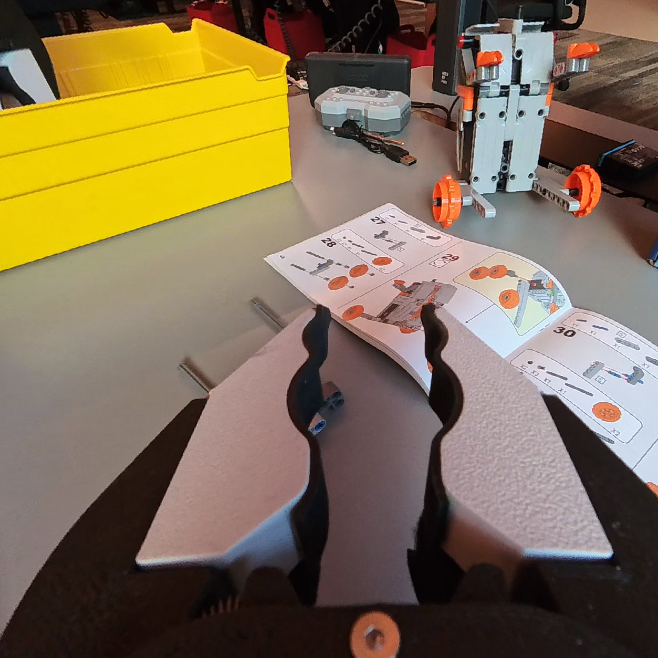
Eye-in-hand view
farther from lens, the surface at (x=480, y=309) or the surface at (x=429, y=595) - The surface at (x=480, y=309).
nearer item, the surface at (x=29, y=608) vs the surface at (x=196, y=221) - The surface at (x=29, y=608).
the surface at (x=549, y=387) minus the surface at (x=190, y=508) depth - 13.8 cm.
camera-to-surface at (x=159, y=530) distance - 6.9 cm.
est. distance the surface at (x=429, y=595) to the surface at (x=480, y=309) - 15.4 cm.
